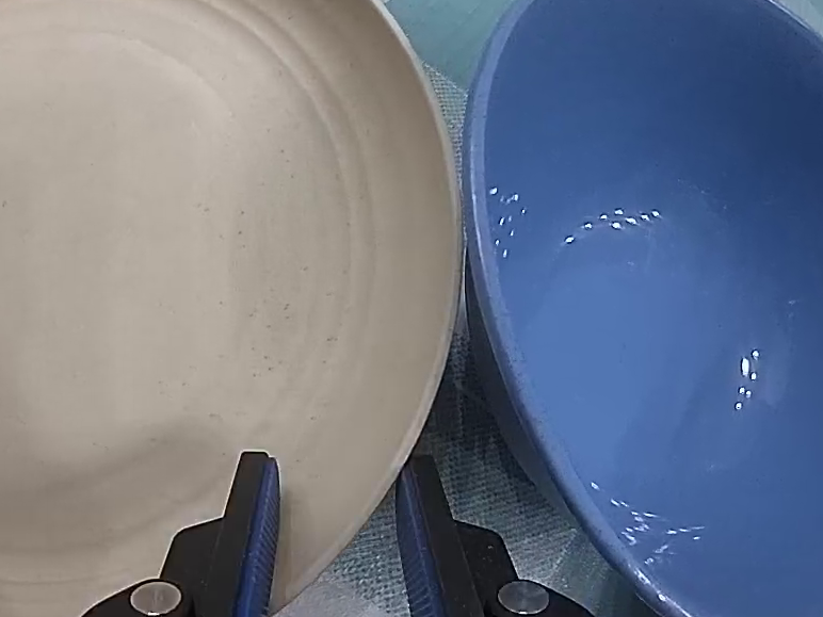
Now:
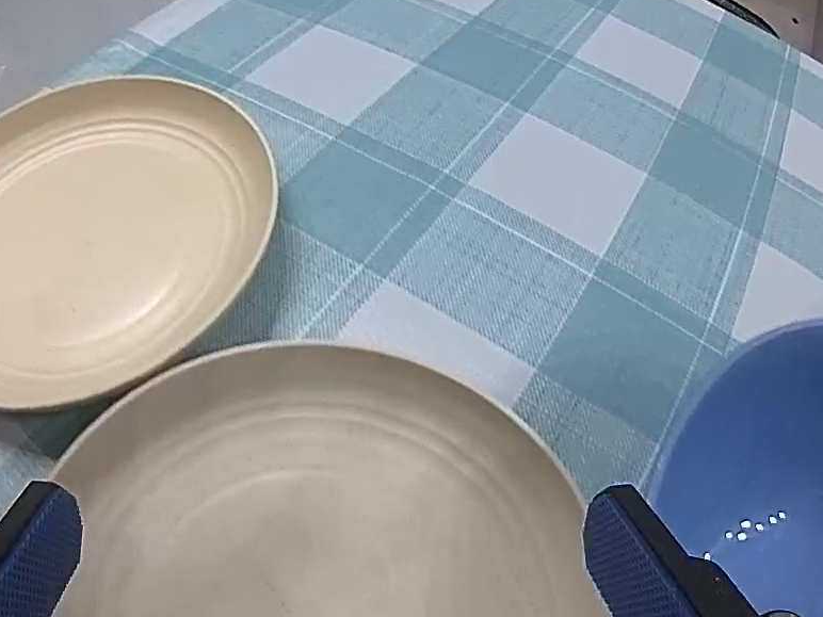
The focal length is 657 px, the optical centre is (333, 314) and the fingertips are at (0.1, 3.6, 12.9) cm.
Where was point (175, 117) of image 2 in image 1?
out of view
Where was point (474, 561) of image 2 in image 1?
[267, 160]
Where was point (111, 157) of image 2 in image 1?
out of view
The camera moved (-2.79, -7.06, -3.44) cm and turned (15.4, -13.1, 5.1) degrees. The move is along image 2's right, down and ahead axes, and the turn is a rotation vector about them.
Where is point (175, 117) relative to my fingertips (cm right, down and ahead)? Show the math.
In image 1: out of view, so can't triangulate
Depth ≈ 33.1 cm
Right of the camera ≈ -8.4 cm
Down from the camera ≈ -10.5 cm
Offset = (right, down, depth) - fingertips = (-8.4, -10.5, 33.1) - (0.1, 3.6, 12.9) = (-8.5, -14.1, 20.2) cm
Is that point where the fingertips would close? no
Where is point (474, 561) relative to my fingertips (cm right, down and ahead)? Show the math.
In image 1: (267, 160)
Lens distortion: too large to triangulate
Depth ≈ 20.9 cm
Right of the camera ≈ 4.8 cm
Down from the camera ≈ 8.4 cm
Offset = (right, down, depth) - fingertips = (4.8, 8.4, 20.9) - (0.1, 3.6, 12.9) = (4.7, 4.8, 8.0) cm
Is that point where the fingertips would close? no
